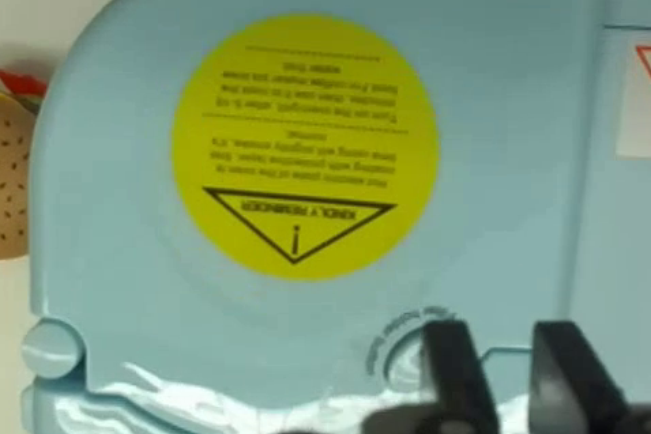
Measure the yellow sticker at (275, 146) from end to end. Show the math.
Real size ≈ 6.4 cm
Opposite edges: (172, 146), (437, 146)
Size in the image = 437 - 172 = 265 px
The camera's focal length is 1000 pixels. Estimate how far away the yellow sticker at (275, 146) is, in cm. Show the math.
Distance = focal length × real size / size in the image = 1000 × 6.4 / 265 = 24.2 cm
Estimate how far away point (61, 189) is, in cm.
24.6
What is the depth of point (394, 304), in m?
0.25
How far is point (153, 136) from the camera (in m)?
0.24
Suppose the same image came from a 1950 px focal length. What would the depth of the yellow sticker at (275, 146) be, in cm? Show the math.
Distance = focal length × real size / size in the image = 1950 × 6.4 / 265 = 47.1 cm
